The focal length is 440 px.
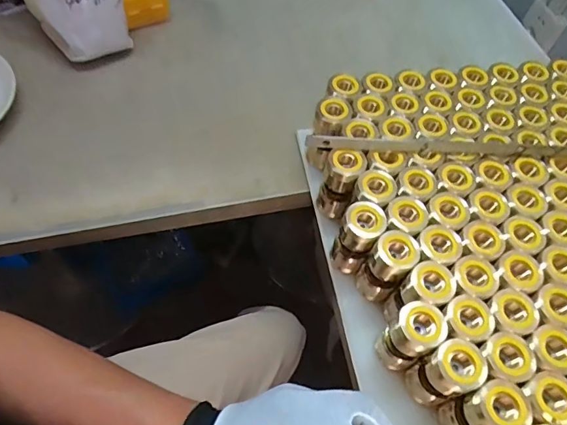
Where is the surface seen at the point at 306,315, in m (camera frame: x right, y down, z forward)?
(0.062, 0.288, 1.230)

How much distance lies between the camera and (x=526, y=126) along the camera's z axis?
1.704 feet

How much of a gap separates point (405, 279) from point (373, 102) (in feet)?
0.689

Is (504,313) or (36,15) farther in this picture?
(36,15)

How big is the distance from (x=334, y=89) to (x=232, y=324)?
0.363 m

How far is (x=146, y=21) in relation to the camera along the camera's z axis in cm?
66.7

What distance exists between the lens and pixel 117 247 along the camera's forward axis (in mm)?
1133

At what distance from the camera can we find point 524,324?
1.271ft

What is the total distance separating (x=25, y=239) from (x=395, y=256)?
1.319 ft

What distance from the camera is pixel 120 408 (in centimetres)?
33.4

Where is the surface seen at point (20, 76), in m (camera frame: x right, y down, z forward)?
(-0.402, -0.209, 0.656)

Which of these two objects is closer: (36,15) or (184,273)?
(36,15)

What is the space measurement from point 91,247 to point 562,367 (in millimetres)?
1040

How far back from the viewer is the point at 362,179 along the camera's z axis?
461 mm

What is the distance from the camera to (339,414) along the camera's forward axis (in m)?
0.305

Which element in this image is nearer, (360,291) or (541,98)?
(360,291)

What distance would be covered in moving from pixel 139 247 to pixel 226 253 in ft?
0.782

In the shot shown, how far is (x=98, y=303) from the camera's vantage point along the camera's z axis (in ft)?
3.787

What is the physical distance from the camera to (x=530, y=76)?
1.867 feet

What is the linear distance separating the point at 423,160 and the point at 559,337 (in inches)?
8.19

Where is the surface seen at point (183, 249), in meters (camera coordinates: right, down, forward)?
(-0.278, 0.103, 1.206)

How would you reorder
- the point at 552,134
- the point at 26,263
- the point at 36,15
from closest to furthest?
the point at 552,134
the point at 36,15
the point at 26,263

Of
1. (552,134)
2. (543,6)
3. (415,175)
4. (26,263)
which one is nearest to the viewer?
(415,175)
